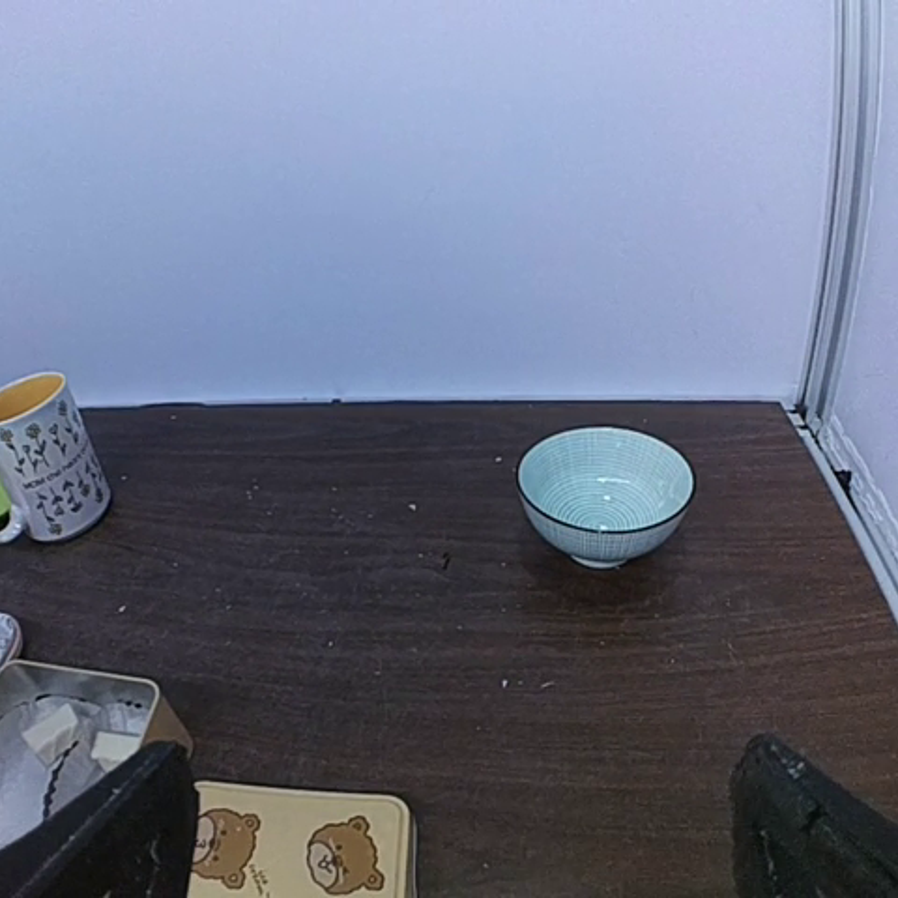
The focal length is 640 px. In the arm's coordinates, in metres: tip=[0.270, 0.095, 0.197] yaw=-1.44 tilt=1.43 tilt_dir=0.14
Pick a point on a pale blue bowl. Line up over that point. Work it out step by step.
Pale blue bowl: pixel (605, 491)
Spot straight below the gripper: below the image
Offset right in the image ≈ 0.089 m
Offset up in the image ≈ 0.294 m
Image right, in the arm's axes = (cos(yaw), sin(yaw)) = (cos(-1.44), sin(-1.44)) = (0.130, -0.991)
Image up, in the arm's axes = (-sin(yaw), cos(yaw)) = (0.991, 0.130)
Move = offset right × image right + offset up × image up = 0.089 × (0.130, -0.991) + 0.294 × (0.991, 0.130) = (0.303, -0.050) m
Goal = tip + move = (0.270, 0.095) + (0.303, -0.050) = (0.573, 0.045) m
Length of the move = √(0.303² + (-0.050)²) = 0.307 m
Lined up to begin with (within 0.02 m)? 0.307 ≥ 0.02, so no
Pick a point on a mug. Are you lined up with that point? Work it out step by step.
Mug: pixel (27, 425)
Spot straight below the gripper: below the image
Offset right in the image ≈ -0.324 m
Offset up in the image ≈ 0.299 m
Image right, in the arm's axes = (cos(yaw), sin(yaw)) = (cos(-1.44), sin(-1.44)) = (0.130, -0.991)
Image up, in the arm's axes = (-sin(yaw), cos(yaw)) = (0.991, 0.130)
Move = offset right × image right + offset up × image up = -0.324 × (0.130, -0.991) + 0.299 × (0.991, 0.130) = (0.254, 0.360) m
Goal = tip + move = (0.270, 0.095) + (0.254, 0.360) = (0.524, 0.455) m
Length of the move = √(0.254² + 0.360²) = 0.441 m
Lined up (within 0.02 m)? 0.441 ≥ 0.02, so no
